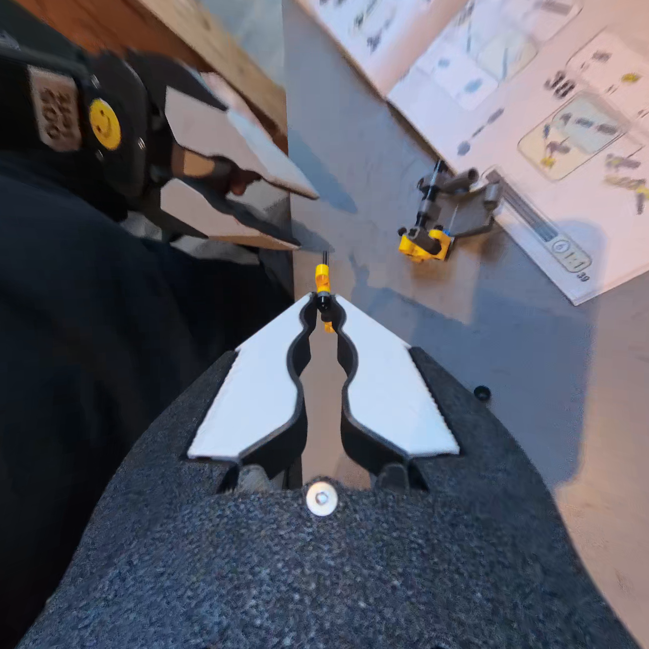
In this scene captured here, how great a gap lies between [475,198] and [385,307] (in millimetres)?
78

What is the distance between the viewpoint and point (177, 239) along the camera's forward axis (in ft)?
1.33

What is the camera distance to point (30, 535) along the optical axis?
0.18 metres

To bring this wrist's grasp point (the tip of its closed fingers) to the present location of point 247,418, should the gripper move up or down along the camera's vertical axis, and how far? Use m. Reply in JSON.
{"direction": "down", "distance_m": 0.039}

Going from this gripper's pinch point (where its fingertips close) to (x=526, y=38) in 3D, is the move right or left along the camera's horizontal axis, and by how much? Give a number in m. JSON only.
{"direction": "right", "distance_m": 0.102}

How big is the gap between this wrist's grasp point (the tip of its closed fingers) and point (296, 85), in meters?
0.23

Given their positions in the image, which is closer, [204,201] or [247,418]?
[247,418]

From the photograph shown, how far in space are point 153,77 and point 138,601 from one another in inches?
8.70

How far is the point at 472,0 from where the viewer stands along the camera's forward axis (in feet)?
0.50

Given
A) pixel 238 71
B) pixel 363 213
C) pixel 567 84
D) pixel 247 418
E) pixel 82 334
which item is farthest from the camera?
pixel 238 71

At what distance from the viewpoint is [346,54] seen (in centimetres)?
21.4

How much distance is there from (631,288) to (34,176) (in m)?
0.46

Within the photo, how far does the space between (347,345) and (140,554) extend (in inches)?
2.95

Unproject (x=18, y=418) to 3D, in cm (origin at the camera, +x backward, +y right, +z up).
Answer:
(-18.8, -21.2, -6.5)

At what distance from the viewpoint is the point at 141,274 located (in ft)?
0.91

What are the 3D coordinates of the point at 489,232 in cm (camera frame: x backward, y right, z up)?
(-15.0, 9.1, 5.1)

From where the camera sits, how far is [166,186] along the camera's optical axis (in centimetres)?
17.8

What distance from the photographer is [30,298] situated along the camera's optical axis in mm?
210

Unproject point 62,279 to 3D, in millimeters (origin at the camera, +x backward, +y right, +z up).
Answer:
(-228, -219, 38)

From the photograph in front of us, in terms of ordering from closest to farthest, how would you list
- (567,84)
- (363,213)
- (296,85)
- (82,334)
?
(567,84) → (363,213) → (82,334) → (296,85)

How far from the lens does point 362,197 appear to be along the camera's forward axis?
7.87 inches

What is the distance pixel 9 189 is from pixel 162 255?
0.397 feet

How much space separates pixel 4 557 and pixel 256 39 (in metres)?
2.25

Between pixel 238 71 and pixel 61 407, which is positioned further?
pixel 238 71

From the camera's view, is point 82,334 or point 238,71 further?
point 238,71

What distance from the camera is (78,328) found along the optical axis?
0.747 ft

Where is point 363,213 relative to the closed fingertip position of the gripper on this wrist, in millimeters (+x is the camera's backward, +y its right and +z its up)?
(-46, 29, 67)
